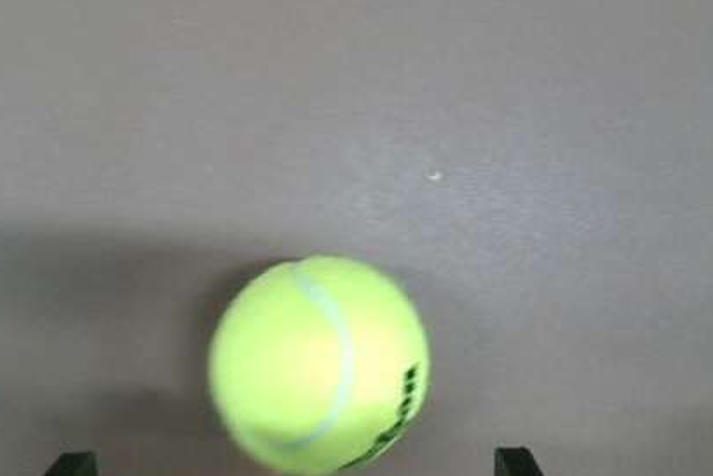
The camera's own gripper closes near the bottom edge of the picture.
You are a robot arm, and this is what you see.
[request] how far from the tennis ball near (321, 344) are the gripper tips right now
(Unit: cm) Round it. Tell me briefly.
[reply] The tennis ball near (321, 344) is 4 centimetres away.
